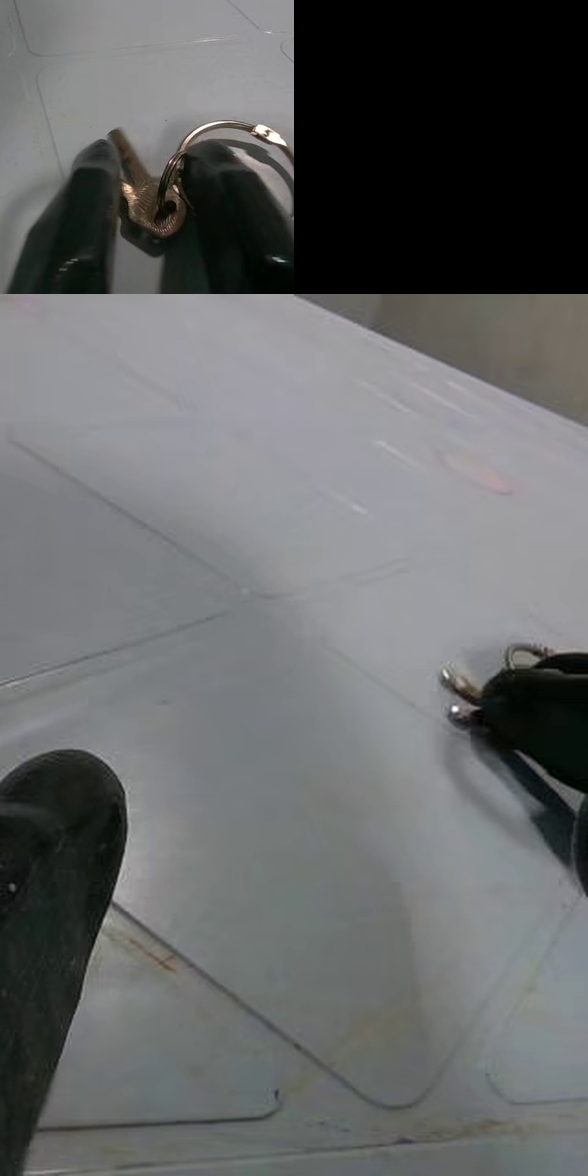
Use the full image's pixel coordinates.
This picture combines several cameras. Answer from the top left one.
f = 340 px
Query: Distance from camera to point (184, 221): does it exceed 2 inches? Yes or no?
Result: yes
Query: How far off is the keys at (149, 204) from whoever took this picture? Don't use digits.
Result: four inches
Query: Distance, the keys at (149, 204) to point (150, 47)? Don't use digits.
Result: three inches
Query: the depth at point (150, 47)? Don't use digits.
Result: six inches
